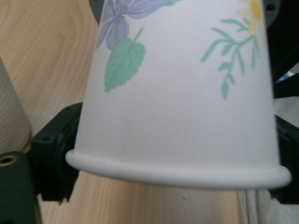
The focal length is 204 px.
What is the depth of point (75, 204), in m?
0.183
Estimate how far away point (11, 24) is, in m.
0.304
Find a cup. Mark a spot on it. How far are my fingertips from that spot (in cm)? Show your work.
Where the fingertips would meet: pixel (159, 115), depth ≈ 11.2 cm
Cup: pixel (177, 94), depth ≈ 5.5 cm
Forward = object depth - fingertip depth = 5.5 - 11.2 = -5.7 cm
Right of the fingertips ≈ 0.0 cm
Down from the fingertips ≈ -0.7 cm
Total distance = sqrt(forward^2 + right^2 + down^2) = sqrt((-5.7)^2 + 0.0^2 + (-0.7)^2) = 5.7 cm
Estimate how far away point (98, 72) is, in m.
0.069
